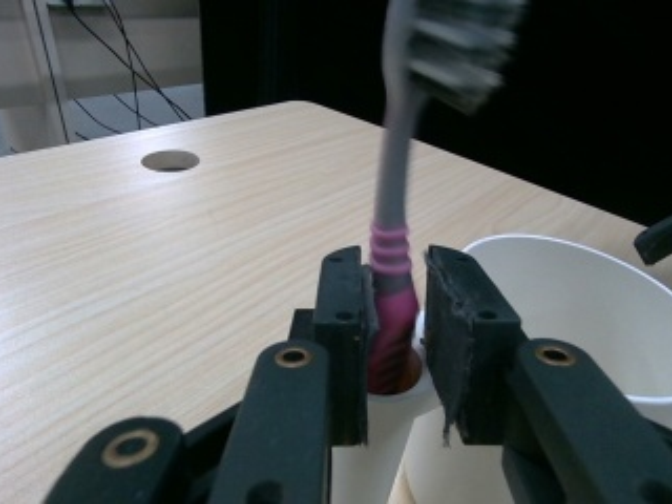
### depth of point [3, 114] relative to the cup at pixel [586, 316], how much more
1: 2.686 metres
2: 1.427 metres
2

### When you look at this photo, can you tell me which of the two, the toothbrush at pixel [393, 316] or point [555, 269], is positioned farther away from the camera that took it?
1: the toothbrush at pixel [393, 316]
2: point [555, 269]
2

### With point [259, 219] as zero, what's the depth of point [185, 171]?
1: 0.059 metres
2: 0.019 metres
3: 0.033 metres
1

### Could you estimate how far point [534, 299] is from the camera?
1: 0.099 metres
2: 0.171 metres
2

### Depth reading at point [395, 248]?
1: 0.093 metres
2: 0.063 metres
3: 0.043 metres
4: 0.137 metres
1

